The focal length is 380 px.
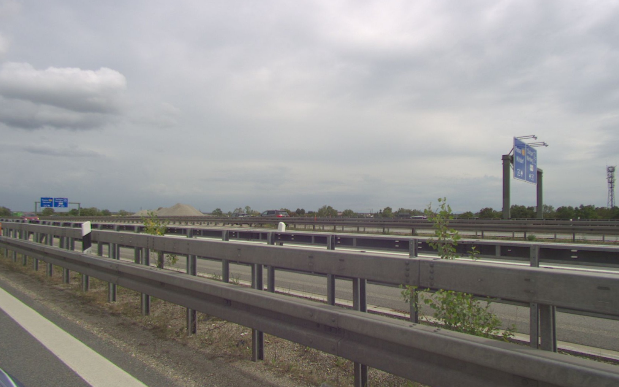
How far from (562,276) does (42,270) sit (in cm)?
1191

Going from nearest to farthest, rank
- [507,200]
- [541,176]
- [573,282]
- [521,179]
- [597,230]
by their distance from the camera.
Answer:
1. [573,282]
2. [597,230]
3. [507,200]
4. [521,179]
5. [541,176]

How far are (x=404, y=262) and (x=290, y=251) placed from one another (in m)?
4.73

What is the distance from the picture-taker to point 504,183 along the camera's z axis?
36.8 metres

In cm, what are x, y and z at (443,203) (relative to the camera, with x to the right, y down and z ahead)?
(139, 10, 390)

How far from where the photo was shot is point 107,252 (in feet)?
44.7

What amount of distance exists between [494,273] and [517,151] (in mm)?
35025

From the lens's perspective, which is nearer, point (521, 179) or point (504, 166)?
point (504, 166)

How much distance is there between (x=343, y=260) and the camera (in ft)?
35.1

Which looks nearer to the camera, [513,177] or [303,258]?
[303,258]

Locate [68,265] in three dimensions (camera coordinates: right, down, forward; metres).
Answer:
(-6.60, 1.92, 10.55)

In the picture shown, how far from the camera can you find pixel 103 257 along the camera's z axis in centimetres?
1182

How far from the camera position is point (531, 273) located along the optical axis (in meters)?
8.35

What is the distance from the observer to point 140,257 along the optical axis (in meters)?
12.2

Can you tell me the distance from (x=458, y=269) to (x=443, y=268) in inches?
14.2

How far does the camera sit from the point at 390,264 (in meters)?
10.1

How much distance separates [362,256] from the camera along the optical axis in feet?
38.8

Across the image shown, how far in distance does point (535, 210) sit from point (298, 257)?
4629cm

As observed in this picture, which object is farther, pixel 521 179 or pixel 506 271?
pixel 521 179

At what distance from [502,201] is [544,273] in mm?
31726

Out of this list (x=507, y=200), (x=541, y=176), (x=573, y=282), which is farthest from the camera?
(x=541, y=176)

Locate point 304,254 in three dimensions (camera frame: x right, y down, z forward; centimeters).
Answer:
(-14, 198, 1260)

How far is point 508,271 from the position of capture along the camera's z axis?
882 centimetres
